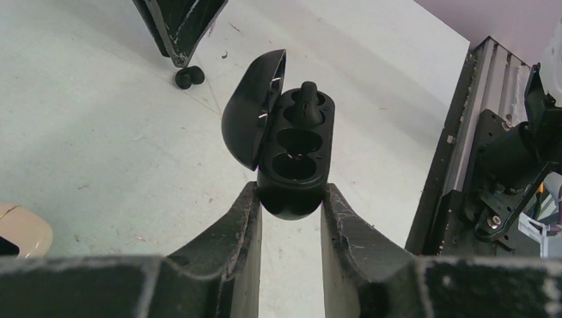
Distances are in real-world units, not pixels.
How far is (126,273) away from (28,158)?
28.3 centimetres

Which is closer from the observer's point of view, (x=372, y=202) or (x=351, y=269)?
(x=351, y=269)

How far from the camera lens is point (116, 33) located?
13.69 inches

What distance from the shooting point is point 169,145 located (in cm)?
30.9

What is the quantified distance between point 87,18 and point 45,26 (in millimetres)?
35

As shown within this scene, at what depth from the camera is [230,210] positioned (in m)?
0.116

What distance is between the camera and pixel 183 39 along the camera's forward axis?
310 millimetres

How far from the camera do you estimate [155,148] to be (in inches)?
11.97

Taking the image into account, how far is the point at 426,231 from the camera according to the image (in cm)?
37.1

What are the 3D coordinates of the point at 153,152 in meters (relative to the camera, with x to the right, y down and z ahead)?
(-0.102, -0.005, 0.302)

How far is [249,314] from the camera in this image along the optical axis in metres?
0.097

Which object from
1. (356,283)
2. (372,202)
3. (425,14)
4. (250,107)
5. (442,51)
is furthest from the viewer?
(425,14)

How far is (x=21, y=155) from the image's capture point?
0.266m

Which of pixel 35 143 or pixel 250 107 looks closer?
pixel 250 107

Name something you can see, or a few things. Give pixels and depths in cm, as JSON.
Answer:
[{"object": "open charging case", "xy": [296, 145], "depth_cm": 13.3}, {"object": "seated earbud", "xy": [309, 98], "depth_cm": 14.1}]

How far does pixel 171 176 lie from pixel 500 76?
1.761 feet

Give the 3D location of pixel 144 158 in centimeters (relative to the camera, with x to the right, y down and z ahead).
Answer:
(-10.6, -0.1, 29.6)

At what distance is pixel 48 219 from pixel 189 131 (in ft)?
0.394
